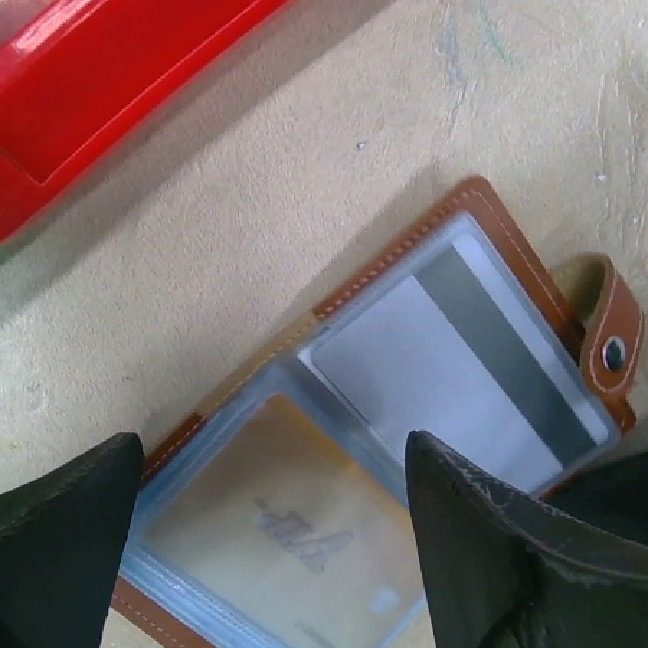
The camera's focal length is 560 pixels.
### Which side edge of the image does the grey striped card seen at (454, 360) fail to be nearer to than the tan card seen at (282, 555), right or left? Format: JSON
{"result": "left"}

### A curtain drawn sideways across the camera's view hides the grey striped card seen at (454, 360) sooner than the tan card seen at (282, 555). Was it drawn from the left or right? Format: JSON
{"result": "right"}

